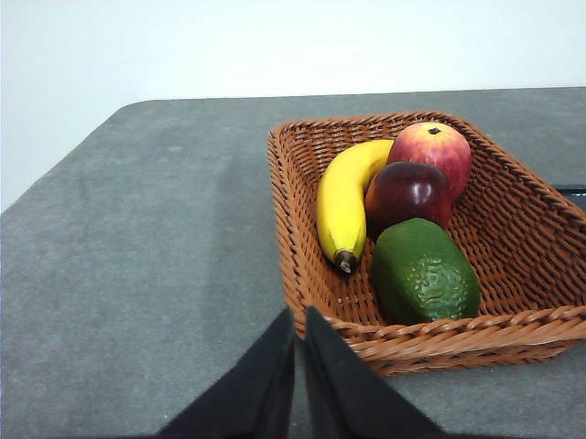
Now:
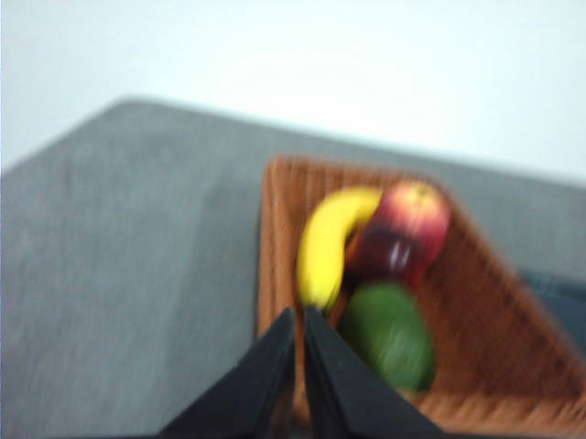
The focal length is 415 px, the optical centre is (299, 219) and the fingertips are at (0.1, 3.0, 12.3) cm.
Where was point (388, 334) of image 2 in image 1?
[421, 267]
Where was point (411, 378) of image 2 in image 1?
[452, 305]
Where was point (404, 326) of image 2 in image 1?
[437, 256]
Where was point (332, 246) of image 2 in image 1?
[351, 197]
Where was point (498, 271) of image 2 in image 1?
[534, 181]
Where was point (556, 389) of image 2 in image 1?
out of view
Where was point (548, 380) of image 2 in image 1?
out of view
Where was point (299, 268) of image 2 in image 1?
[320, 225]
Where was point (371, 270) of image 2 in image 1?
[393, 212]
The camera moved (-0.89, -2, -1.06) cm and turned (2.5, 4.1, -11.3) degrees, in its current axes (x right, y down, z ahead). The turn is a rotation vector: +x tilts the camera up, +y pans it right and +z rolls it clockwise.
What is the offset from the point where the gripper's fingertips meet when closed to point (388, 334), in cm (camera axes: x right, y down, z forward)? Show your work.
Match in image 1: (421, 267)
Lens distortion: small
Corrected for the turn = (421, 267) rotated by (-2.5, -4.1, 11.3) degrees = (377, 304)
Parallax in y = 304 − 334 = -30 px
Pixels from centre = 304 − 219 = 85 px
Depth = (focal length × move down − pixels from centre × move ahead) / parallax = (415 × (-2) − 85 × (-1.06)) / (-30) = (-830 − (-90.1)) / (-30) = -739.9 / (-30) = 24.7 cm
Right of the camera = (x − centre x) × depth / focal length = (388 − 299) × 24.7 / 415 = 5.3 cm
Down from the camera = (y − centre y) × depth / focal length = (334 − 219) × 24.7 / 415 = 6.8 cm
Offset = (right, down, depth) − fingertips = (5.3, 6.8, 24.7) − (0.1, 3.0, 12.3) = (5.2, 3.8, 12.4) cm
Between the fingers? no
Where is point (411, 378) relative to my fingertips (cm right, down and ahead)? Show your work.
Match in image 1: (452, 305)
Lens distortion: small
Corrected for the turn = (452, 305) rotated by (-2.5, -4.1, 11.3) degrees = (400, 347)
Parallax in y = 347 − 378 = -31 px
Pixels from centre = 347 − 219 = 128 px
Depth = (focal length × move down − pixels from centre × move ahead) / parallax = (415 × (-2) − 128 × (-1.06)) / (-31) = (-830 − (-135.68)) / (-31) = -694.32 / (-31) = 22.4 cm
Right of the camera = (x − centre x) × depth / focal length = (411 − 299) × 22.4 / 415 = 6.0 cm
Down from the camera = (y − centre y) × depth / focal length = (378 − 219) × 22.4 / 415 = 8.6 cm
Offset = (right, down, depth) − fingertips = (6.0, 8.6, 22.4) − (0.1, 3.0, 12.3) = (5.9, 5.6, 10.1) cm
Between the fingers? no
